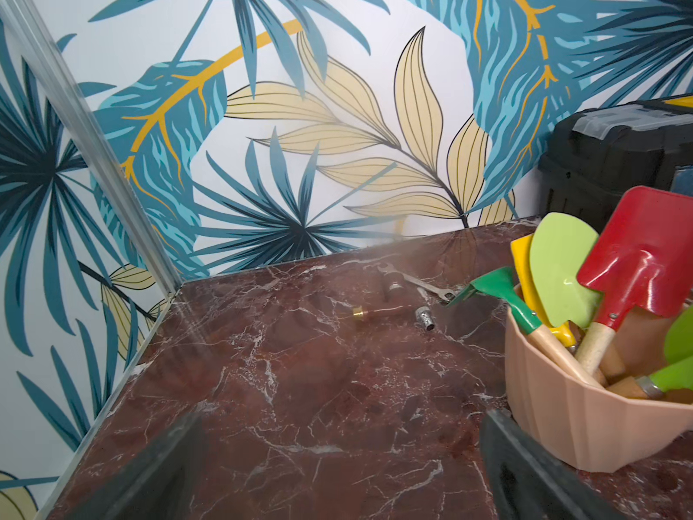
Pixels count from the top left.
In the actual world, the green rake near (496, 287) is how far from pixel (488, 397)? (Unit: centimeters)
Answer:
~13.7 cm
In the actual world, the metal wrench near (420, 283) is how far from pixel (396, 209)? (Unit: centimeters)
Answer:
~18.7 cm
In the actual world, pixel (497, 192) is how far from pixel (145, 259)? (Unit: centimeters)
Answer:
~74.8 cm
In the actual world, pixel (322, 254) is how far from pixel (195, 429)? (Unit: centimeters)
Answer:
~56.7 cm
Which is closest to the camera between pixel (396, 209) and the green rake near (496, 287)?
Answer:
the green rake near (496, 287)
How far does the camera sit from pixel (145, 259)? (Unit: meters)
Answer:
~0.591 m
